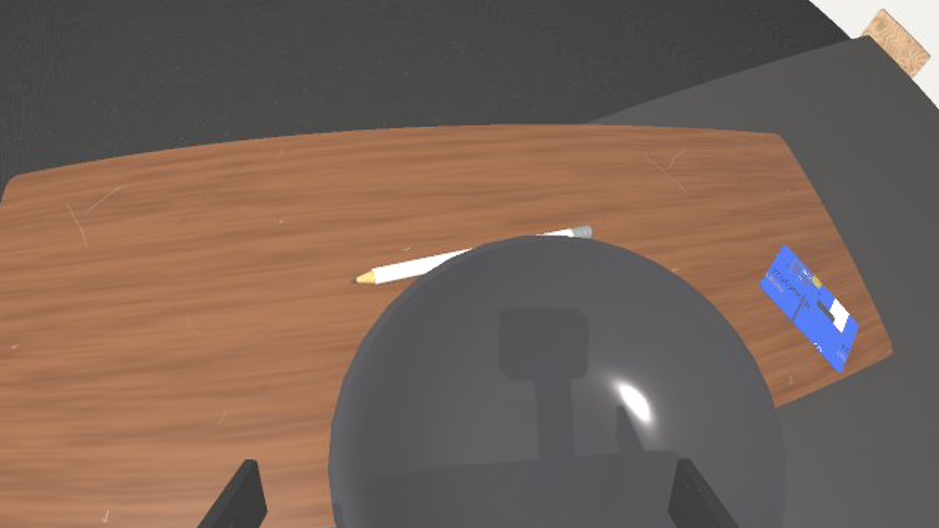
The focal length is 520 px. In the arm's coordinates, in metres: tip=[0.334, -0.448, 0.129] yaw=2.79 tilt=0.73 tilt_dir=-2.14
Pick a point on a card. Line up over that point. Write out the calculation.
Card: at (810, 308)
Going straight down, the gripper lands at: (426, 514)
Gap right in the image: about 0.255 m
Gap up in the image: about 0.115 m
Image right, in the arm's axes = (cos(yaw), sin(yaw)) = (cos(2.79), sin(2.79)) = (-0.939, 0.344)
Image up, in the arm's axes = (-sin(yaw), cos(yaw)) = (-0.344, -0.939)
Move = gap right * image right + gap up * image up = 0.255 * (-0.939, 0.344) + 0.115 * (-0.344, -0.939) = (-0.279, -0.020) m
New position = tip + move = (0.334, -0.448) + (-0.279, -0.020) = (0.055, -0.468) m
Length of the move = sqrt((-0.279)^2 + (-0.020)^2) = 0.280 m
Lined up before moving (within 0.02 m)? 0.280 >= 0.02, so no
